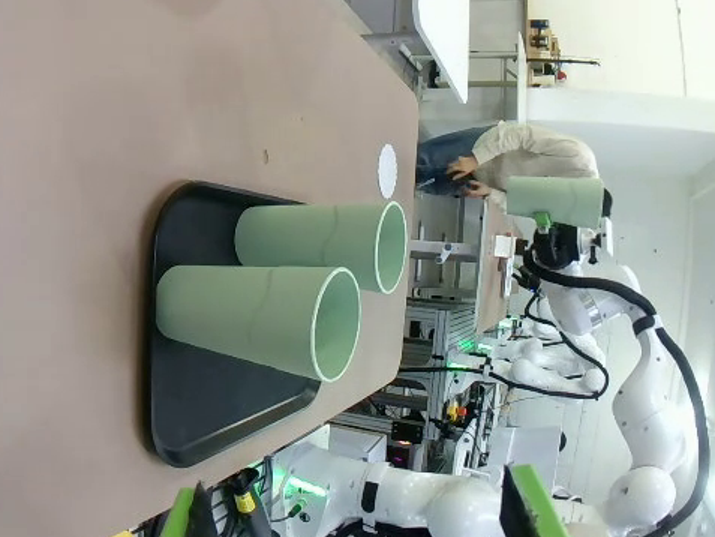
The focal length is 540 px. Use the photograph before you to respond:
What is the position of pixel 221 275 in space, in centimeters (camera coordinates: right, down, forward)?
(-10.8, 0.5, 42.4)

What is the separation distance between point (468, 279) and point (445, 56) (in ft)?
8.577

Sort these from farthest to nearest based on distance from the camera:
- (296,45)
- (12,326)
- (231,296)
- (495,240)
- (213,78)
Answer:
1. (495,240)
2. (296,45)
3. (213,78)
4. (231,296)
5. (12,326)

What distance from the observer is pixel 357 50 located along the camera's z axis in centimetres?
79.2

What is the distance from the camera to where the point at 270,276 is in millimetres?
400

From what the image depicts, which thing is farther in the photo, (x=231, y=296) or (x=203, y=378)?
(x=203, y=378)

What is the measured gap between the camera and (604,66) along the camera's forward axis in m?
3.795

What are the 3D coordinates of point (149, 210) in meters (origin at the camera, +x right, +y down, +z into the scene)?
(-0.173, -0.049, 0.428)

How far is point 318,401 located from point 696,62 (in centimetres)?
421.8

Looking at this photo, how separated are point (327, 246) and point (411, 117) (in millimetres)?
661

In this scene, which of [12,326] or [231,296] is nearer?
[12,326]

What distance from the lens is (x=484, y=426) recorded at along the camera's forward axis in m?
2.933

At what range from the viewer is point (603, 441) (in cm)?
440.7

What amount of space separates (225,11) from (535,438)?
102.25 inches

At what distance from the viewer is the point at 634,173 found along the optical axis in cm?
455.1

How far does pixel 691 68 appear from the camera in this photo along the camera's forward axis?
347.5 centimetres

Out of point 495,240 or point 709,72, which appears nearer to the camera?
point 495,240

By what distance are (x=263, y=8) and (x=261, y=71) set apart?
0.240 feet

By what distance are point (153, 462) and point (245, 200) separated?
0.269m

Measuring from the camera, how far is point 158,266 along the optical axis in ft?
1.421

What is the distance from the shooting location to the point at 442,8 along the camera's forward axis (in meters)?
1.310

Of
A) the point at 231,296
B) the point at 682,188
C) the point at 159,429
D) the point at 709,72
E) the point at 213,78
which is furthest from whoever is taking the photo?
the point at 682,188

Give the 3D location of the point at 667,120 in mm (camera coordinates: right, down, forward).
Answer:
(2217, -1077, 3368)
